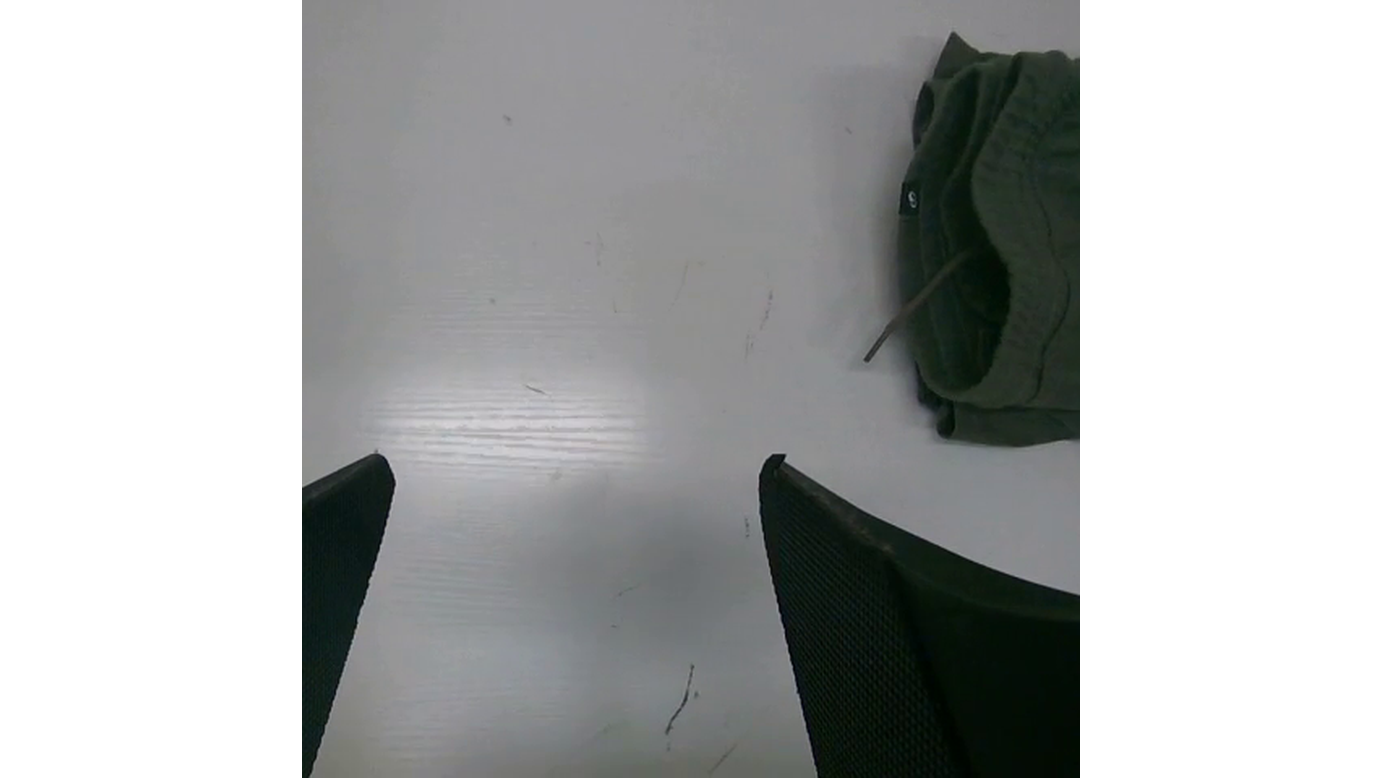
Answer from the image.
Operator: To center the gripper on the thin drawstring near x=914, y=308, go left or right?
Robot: Right.
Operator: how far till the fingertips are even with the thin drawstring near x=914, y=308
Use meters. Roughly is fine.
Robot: Around 0.19 m.
